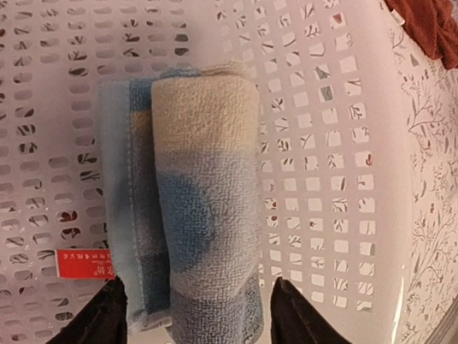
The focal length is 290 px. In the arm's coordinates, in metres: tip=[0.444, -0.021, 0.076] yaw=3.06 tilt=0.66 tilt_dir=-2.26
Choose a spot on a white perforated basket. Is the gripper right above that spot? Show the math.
White perforated basket: pixel (32, 26)
Going straight down, the gripper lands at: (183, 279)
Offset right in the picture: about -0.073 m
Offset up in the picture: about 0.124 m
Picture right, in the arm's axes = (cos(yaw), sin(yaw)) = (cos(3.06), sin(3.06)) = (-0.997, 0.082)
Picture up, in the arm's axes = (-sin(yaw), cos(yaw)) = (-0.082, -0.997)
Move = offset right * picture right + offset up * picture up = -0.073 * (-0.997, 0.082) + 0.124 * (-0.082, -0.997) = (0.063, -0.130) m
Goal = tip + move = (0.444, -0.021) + (0.063, -0.130) = (0.507, -0.151) m
Length of the move = sqrt(0.063^2 + (-0.130)^2) = 0.144 m
Lined up (within 0.02 m)? 0.144 >= 0.02, so no
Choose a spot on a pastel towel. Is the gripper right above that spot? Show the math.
Pastel towel: pixel (205, 115)
Going straight down, the gripper lands at: (183, 279)
Offset right in the picture: about 0.008 m
Offset up in the picture: about 0.065 m
Picture right, in the arm's axes = (cos(yaw), sin(yaw)) = (cos(3.06), sin(3.06)) = (-0.997, 0.082)
Picture up, in the arm's axes = (-sin(yaw), cos(yaw)) = (-0.082, -0.997)
Move = offset right * picture right + offset up * picture up = 0.008 * (-0.997, 0.082) + 0.065 * (-0.082, -0.997) = (-0.013, -0.064) m
Goal = tip + move = (0.444, -0.021) + (-0.013, -0.064) = (0.431, -0.085) m
Length of the move = sqrt((-0.013)^2 + (-0.064)^2) = 0.065 m
Lined up (within 0.02 m)? 0.065 >= 0.02, so no
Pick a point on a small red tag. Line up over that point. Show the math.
Small red tag: pixel (76, 263)
Going straight down, the gripper lands at: (183, 279)
Offset right in the picture: about -0.043 m
Offset up in the picture: about -0.007 m (as if seen from straight overhead; perspective puts the point's pixel above the landing spot)
Picture right, in the arm's axes = (cos(yaw), sin(yaw)) = (cos(3.06), sin(3.06)) = (-0.997, 0.082)
Picture up, in the arm's axes = (-sin(yaw), cos(yaw)) = (-0.082, -0.997)
Move = offset right * picture right + offset up * picture up = -0.043 * (-0.997, 0.082) + (-0.007) * (-0.082, -0.997) = (0.043, 0.003) m
Goal = tip + move = (0.444, -0.021) + (0.043, 0.003) = (0.487, -0.018) m
Length of the move = sqrt(0.043^2 + 0.003^2) = 0.043 m
Lined up before the move (within 0.02 m)? 0.043 >= 0.02, so no
